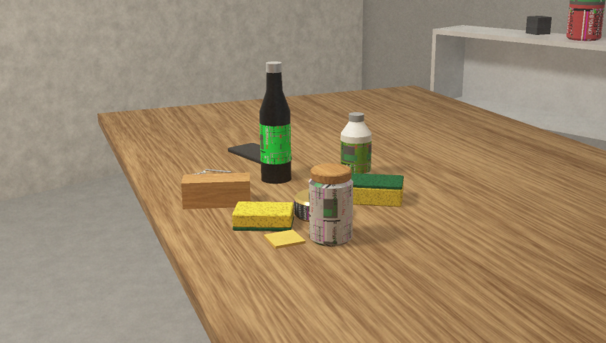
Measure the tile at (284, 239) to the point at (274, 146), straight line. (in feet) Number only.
1.0
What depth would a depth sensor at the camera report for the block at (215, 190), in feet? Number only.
4.1
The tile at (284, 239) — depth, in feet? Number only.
3.7
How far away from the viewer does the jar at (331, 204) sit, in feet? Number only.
3.5
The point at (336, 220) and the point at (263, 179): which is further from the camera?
point at (263, 179)
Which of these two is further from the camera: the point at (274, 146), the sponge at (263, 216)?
point at (274, 146)
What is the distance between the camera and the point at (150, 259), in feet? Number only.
9.4
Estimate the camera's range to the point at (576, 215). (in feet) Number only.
4.0
